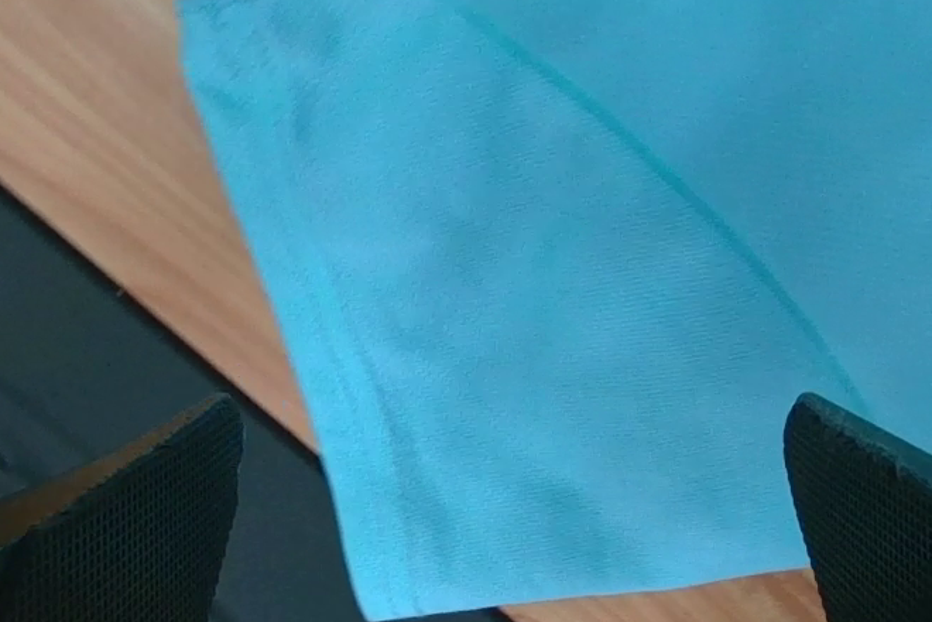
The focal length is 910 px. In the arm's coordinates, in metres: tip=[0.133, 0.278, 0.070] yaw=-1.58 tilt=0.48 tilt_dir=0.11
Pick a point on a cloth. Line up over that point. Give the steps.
Cloth: at (888, 98)
Going straight down, the gripper lands at: (536, 274)
Error right in the picture ≈ 0.070 m
Error up in the picture ≈ 0.040 m
Picture right, in the arm's axes = (cos(yaw), sin(yaw)) = (cos(-1.58), sin(-1.58)) = (-0.009, -1.000)
Picture up, in the arm's axes = (-sin(yaw), cos(yaw)) = (1.000, -0.009)
Move = error right × picture right + error up × picture up = 0.070 × (-0.009, -1.000) + 0.040 × (1.000, -0.009) = (0.039, -0.070) m
Goal = tip + move = (0.133, 0.278) + (0.039, -0.070) = (0.172, 0.208) m
Length of the move = √(0.039² + (-0.070)²) = 0.080 m
Lined up to begin with (within 0.02 m)? 0.080 ≥ 0.02, so no
